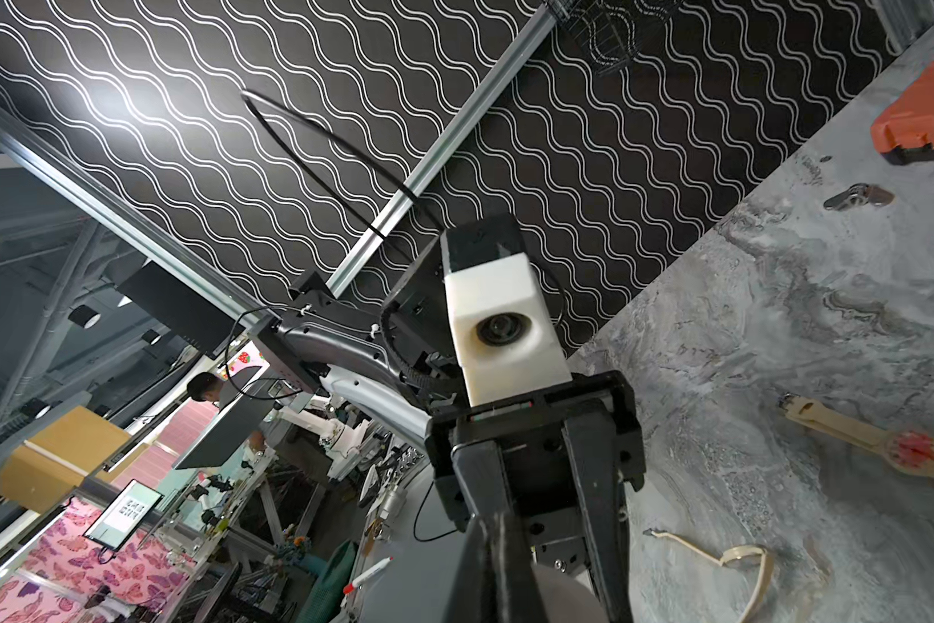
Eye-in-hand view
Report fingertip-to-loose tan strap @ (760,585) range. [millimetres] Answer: 296 millimeters.
